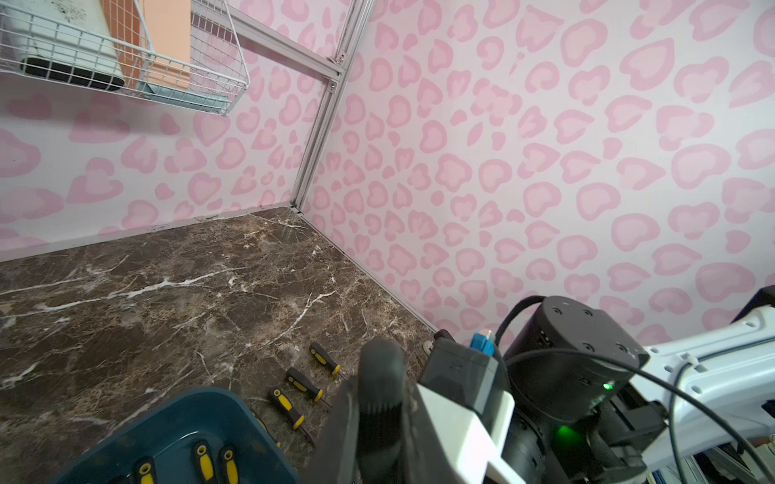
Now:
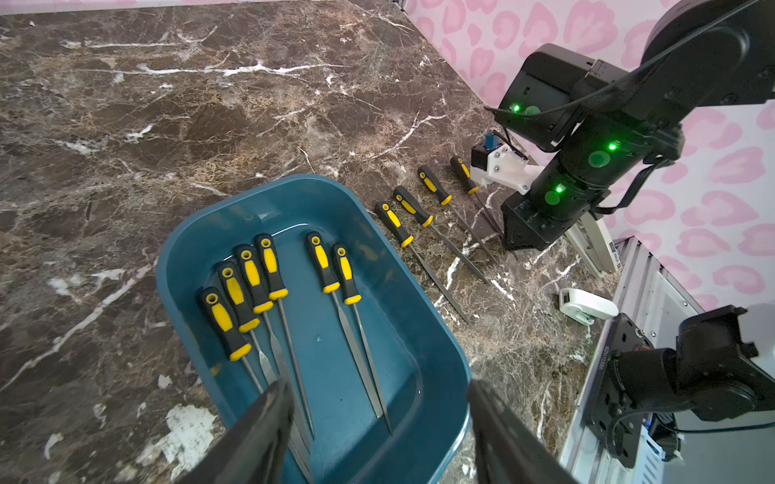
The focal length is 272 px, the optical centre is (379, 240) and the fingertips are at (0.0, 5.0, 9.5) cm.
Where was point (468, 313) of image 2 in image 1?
out of view
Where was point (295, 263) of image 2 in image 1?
[177, 479]
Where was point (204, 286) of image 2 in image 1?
out of view
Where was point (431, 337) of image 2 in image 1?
out of view
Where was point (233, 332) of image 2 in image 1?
out of view
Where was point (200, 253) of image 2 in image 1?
out of view
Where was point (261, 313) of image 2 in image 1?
out of view
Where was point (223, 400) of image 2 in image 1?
out of view
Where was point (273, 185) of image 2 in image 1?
[160, 408]
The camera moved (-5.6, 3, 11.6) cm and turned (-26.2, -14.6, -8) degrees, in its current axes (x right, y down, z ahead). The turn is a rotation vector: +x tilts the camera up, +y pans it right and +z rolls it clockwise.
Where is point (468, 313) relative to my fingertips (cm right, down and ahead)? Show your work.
Same point in image 1: out of view, so can't triangulate
Estimated depth: about 33.4 cm
Right of the camera: about 11.0 cm
Down from the camera: about 8.4 cm
From the fingertips = (right, down, depth) - fingertips = (11.0, 8.4, 33.4) - (0.0, 5.0, 9.5) = (11.0, 3.4, 23.9) cm
Between the fingers? no
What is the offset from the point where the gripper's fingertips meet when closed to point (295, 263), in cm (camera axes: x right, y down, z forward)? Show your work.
Same point in image 1: (177, 479)
Lens distortion: small, but non-square pixels can throw off triangulation
Estimated depth: about 27.5 cm
Right of the camera: about -8.4 cm
Down from the camera: about 2.2 cm
From the fingertips = (right, down, depth) - fingertips = (-8.4, 2.2, 27.5) - (0.0, 5.0, 9.5) = (-8.4, -2.8, 18.0) cm
Between the fingers? no
